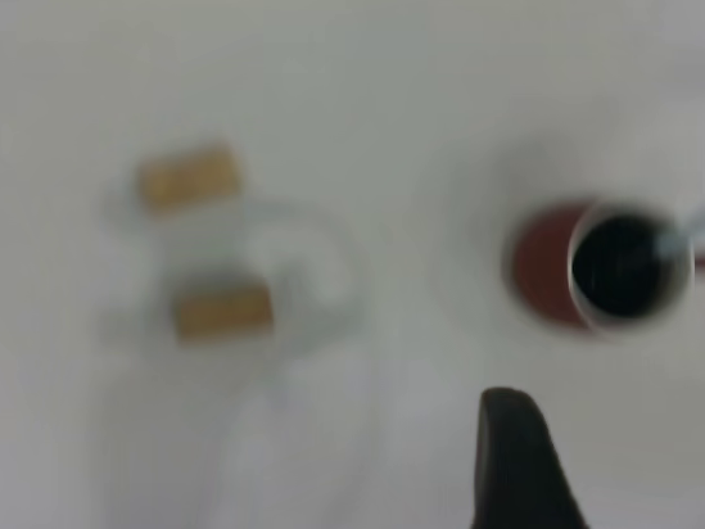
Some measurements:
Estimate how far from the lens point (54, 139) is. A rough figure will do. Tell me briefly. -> Its depth is about 507 mm.
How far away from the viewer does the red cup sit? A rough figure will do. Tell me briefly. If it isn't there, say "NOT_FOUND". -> I'd estimate 510 mm.
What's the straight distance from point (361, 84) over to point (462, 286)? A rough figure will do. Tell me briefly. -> ~156 mm
